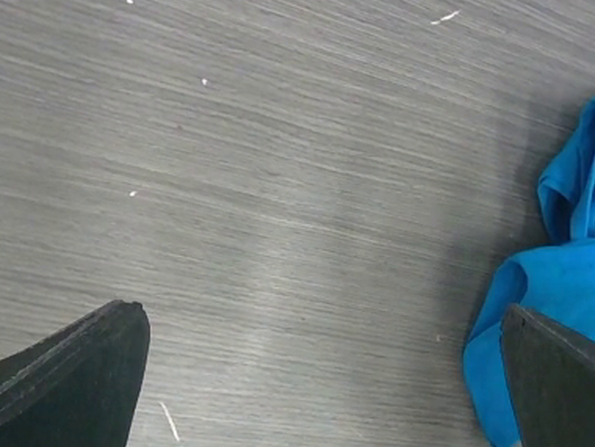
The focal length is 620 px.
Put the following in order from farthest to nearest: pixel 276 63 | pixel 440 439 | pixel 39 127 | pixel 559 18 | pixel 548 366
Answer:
1. pixel 559 18
2. pixel 440 439
3. pixel 276 63
4. pixel 39 127
5. pixel 548 366

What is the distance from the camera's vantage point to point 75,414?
109mm

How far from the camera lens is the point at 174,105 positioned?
340 mm

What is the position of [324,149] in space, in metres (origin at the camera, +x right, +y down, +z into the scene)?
(0.016, -0.043, 0.364)

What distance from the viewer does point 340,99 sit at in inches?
14.44

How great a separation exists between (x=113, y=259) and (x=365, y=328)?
150mm

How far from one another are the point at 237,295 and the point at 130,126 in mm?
108

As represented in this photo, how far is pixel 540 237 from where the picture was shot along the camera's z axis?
407mm

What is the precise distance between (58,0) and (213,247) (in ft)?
0.488

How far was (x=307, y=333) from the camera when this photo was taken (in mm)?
360

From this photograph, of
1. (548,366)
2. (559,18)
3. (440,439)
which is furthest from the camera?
(559,18)

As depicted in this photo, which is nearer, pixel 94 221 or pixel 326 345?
pixel 94 221

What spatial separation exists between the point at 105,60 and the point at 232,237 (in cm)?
11.4

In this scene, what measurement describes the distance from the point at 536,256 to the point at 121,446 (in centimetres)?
28.2

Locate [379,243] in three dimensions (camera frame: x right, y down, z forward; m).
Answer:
(0.050, 0.013, 0.373)

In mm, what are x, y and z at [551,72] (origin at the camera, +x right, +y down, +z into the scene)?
(173, -102, 410)

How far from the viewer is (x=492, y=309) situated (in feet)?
1.215

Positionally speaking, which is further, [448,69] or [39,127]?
[448,69]

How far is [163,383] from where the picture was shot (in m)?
0.336

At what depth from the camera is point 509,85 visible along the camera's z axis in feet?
1.313

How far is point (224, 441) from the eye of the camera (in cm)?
34.5

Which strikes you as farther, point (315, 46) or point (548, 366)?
point (315, 46)
